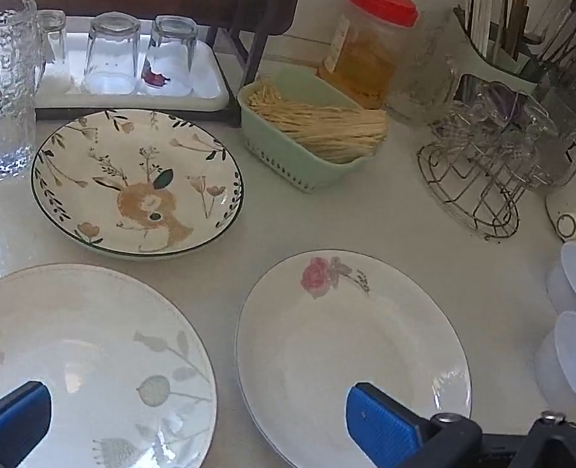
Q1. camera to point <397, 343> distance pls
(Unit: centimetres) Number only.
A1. 39.6

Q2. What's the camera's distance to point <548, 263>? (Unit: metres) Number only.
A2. 0.591

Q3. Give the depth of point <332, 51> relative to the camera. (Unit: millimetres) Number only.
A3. 607

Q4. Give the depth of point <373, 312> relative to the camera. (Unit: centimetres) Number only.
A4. 40.7

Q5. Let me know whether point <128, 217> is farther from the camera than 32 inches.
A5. No.

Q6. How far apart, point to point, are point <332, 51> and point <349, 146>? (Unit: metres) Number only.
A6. 0.218

